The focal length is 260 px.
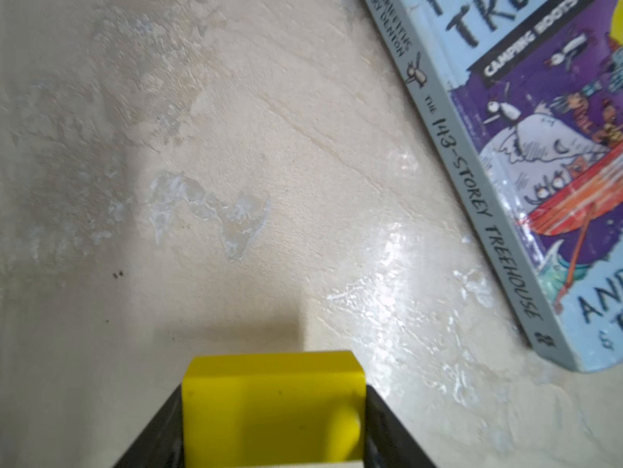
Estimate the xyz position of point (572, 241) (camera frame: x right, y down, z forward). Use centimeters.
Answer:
(10.8, 0.3, 12.7)

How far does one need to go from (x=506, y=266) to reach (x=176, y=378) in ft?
0.545

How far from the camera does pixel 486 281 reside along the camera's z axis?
14.7 cm

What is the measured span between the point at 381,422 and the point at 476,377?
101 mm

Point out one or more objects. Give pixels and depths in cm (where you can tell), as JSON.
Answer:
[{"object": "table", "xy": [119, 162], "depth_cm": 11.4}, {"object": "yellow block", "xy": [272, 421]}]

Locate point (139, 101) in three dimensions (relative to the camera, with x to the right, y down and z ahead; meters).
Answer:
(-0.083, -0.060, 0.114)

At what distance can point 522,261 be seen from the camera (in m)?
0.128

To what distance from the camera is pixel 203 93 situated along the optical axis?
0.119 metres

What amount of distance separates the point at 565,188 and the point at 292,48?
0.132m

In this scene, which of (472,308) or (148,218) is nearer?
(148,218)

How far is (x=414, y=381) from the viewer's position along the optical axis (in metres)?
0.143

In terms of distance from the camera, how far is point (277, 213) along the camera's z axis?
0.128m

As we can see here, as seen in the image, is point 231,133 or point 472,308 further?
point 472,308

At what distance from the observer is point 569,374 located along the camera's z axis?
157 millimetres

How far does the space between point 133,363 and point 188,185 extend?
0.283 ft

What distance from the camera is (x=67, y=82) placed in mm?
108

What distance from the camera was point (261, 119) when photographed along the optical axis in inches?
4.89
